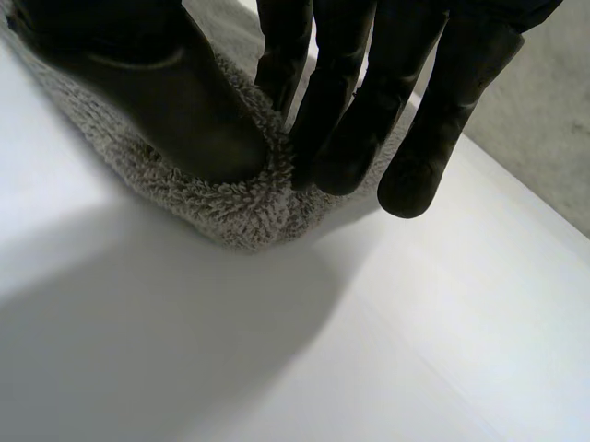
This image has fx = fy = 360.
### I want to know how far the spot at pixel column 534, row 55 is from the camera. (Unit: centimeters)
I'd estimate 51.9 cm.

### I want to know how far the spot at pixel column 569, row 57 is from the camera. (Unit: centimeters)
I'd estimate 50.2 cm.

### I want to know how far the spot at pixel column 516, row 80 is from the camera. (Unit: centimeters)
I'd estimate 53.9 cm.

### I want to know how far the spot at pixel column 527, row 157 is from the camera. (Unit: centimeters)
I'd estimate 56.5 cm.

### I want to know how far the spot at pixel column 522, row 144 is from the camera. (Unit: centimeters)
I'd estimate 56.2 cm.

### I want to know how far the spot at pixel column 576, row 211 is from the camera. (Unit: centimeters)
I'd estimate 55.8 cm.

